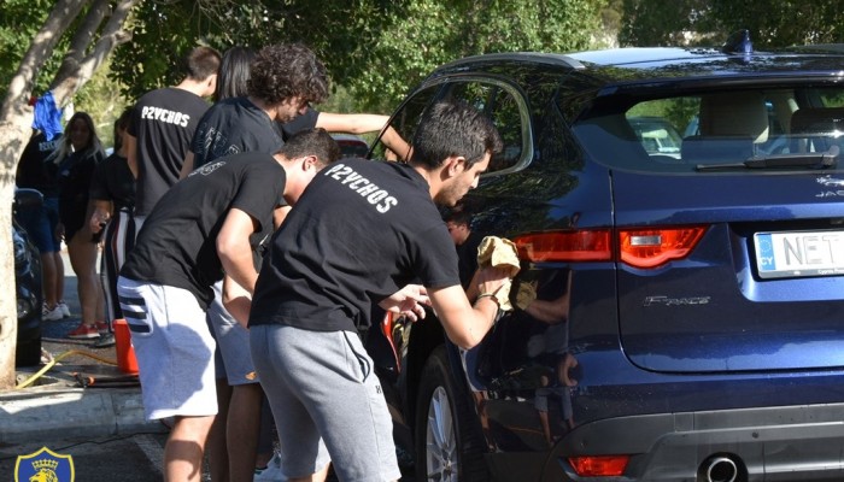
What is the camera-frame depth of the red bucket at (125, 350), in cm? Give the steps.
Opposite edges: (119, 318), (129, 374)
Real span across the view ~ 32.4 cm
Span in pixels = sqrt((129 - 119)**2 + (374 - 318)**2) = 57 px
Focal length ~ 1320 px
Distance = focal length * real span / span in pixels = 1320 * 32.4 / 57 = 750.3 cm
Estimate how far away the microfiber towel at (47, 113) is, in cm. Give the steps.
Opposite edges: (46, 91), (47, 141)
Real span across the view ~ 29.8 cm
Span in pixels = sqrt((47 - 46)**2 + (141 - 91)**2) = 50 px
Distance = focal length * real span / span in pixels = 1320 * 29.8 / 50 = 786.7 cm
